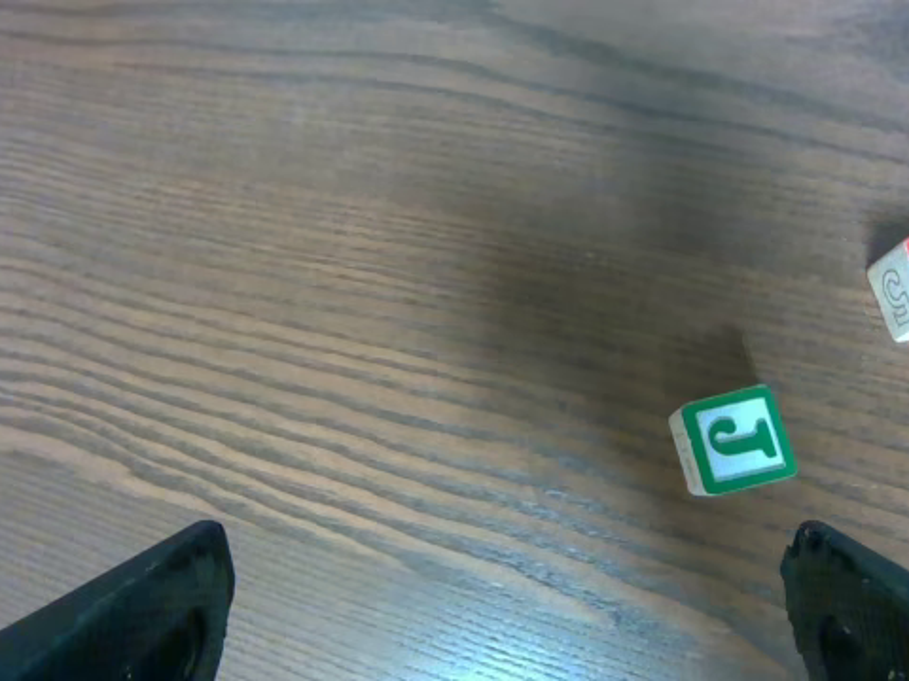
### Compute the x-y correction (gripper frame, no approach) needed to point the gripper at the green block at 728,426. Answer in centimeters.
Right: 7.3 centimeters / down: 3.9 centimeters.

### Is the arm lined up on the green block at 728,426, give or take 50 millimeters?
No.

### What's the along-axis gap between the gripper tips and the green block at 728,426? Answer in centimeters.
Roughly 9.4 centimeters.

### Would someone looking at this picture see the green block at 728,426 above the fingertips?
Yes.

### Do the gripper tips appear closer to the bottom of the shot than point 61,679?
No.

